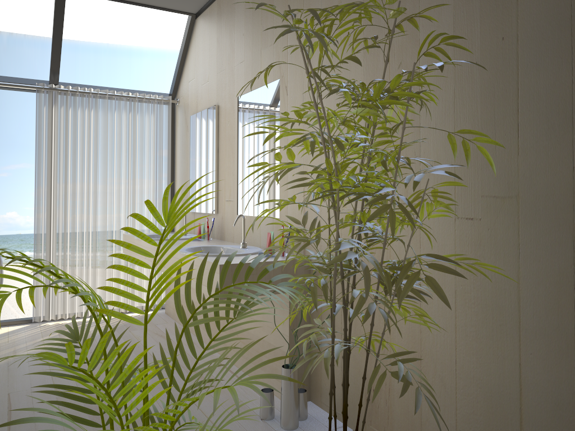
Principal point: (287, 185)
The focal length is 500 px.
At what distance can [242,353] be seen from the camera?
1093 millimetres

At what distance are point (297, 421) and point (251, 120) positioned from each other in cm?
192

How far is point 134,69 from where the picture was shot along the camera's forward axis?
14.5 meters

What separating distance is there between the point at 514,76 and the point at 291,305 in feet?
3.41

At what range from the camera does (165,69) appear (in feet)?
48.2

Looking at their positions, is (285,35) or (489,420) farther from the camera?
(285,35)

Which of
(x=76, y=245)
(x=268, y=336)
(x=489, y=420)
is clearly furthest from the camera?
(x=76, y=245)

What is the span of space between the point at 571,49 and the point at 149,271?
4.11 m

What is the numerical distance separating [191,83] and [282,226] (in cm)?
231

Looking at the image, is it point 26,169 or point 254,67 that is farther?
point 26,169

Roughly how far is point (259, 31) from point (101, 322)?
288 centimetres

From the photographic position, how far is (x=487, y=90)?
1730 millimetres

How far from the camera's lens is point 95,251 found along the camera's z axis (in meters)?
4.52

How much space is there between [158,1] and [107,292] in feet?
8.64

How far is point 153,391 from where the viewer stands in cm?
284

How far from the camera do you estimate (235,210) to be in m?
3.64

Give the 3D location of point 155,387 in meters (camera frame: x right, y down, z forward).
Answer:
(-0.77, 1.18, 2.90)

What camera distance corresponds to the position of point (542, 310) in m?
1.54

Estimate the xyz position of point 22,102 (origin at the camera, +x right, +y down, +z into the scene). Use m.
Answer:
(-7.16, -2.24, 13.44)

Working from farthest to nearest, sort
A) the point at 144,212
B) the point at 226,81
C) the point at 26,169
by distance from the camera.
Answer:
the point at 26,169, the point at 144,212, the point at 226,81

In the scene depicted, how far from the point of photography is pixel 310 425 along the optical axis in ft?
7.94

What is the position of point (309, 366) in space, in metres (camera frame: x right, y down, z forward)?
(0.06, 0.49, 1.35)

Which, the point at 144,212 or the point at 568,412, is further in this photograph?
the point at 144,212
